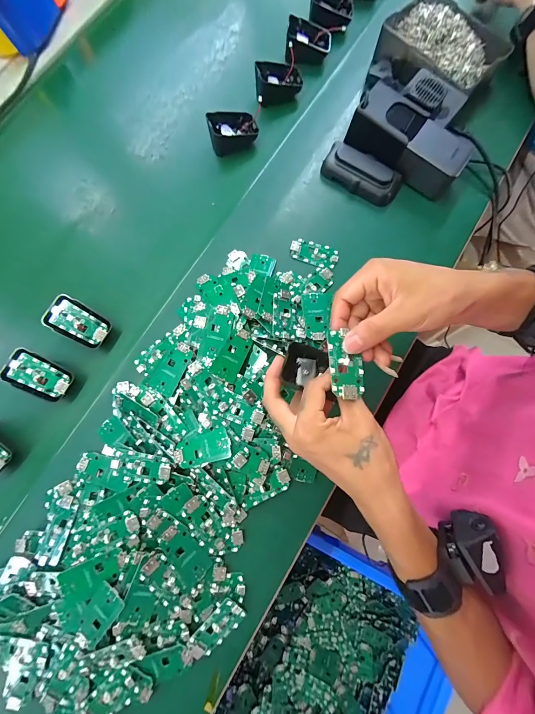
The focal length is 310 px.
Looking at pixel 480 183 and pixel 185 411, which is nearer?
pixel 185 411

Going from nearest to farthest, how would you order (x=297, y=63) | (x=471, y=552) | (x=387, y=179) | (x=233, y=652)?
(x=471, y=552) < (x=233, y=652) < (x=387, y=179) < (x=297, y=63)

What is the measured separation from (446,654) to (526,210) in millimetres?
722

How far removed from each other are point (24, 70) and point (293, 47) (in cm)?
43.1

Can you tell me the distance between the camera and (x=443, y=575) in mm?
246

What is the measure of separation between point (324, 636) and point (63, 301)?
76.2 cm

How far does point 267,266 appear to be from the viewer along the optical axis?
1.323 feet

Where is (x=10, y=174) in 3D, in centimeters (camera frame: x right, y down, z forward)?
(-39.9, -28.4, 47.6)

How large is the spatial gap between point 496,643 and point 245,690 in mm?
594

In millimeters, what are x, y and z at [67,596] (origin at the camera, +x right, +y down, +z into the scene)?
(-198, 237, 303)

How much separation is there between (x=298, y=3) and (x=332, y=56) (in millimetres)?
532

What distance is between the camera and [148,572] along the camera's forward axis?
308 millimetres

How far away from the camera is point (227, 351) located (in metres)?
0.355

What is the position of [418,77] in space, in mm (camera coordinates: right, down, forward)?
(202, -373, 410)

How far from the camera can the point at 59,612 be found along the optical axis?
0.311 m

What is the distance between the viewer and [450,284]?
0.252 meters

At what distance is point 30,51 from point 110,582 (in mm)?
772

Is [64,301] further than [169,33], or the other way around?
[169,33]

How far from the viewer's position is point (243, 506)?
0.346m

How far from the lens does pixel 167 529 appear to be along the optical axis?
1.058 feet

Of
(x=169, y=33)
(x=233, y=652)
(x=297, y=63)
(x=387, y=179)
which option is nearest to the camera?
(x=233, y=652)

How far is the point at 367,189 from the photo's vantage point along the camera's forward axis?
16.51 inches

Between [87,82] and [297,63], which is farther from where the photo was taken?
[87,82]
